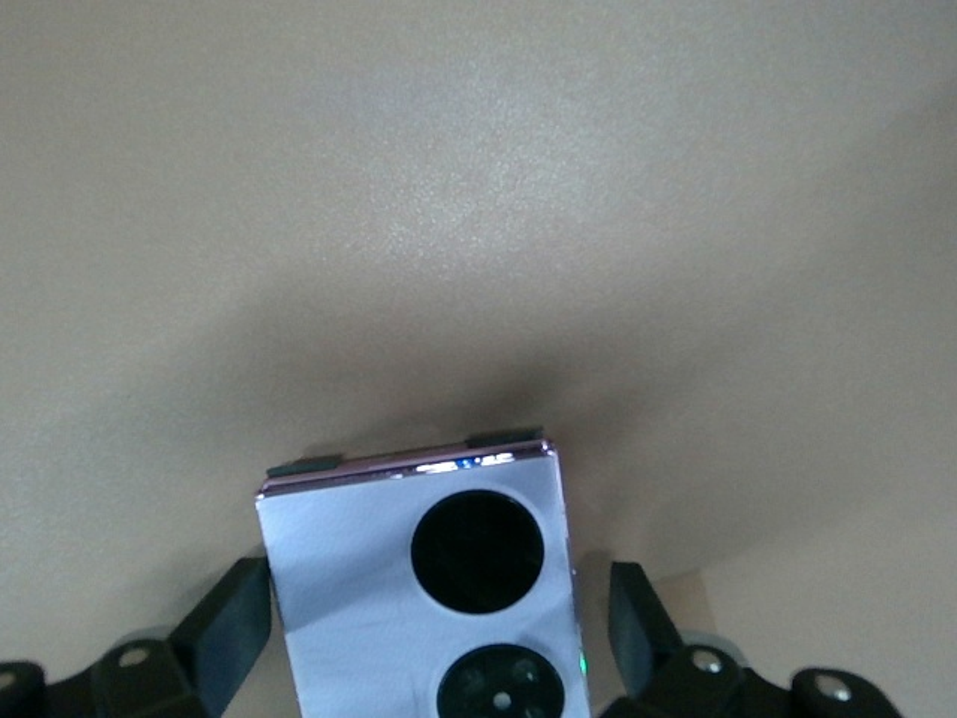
**Question:** How far vertically does the phone sit from the gripper's forward line, in the gripper's own frame? Measure in centimetres.
**Answer:** up 1.5cm

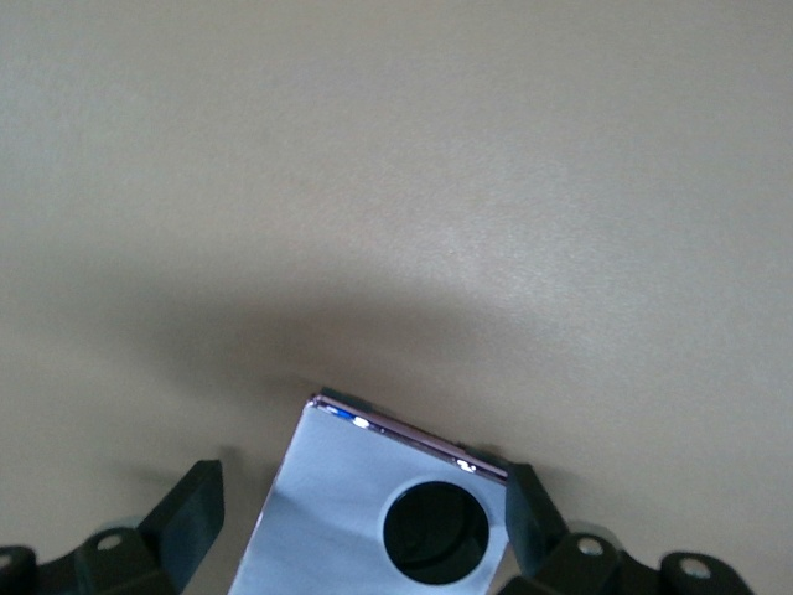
**Question:** How far vertically does the phone sit from the gripper's forward line, in the gripper's own frame? Measure in centimetres.
**Answer:** down 0.2cm

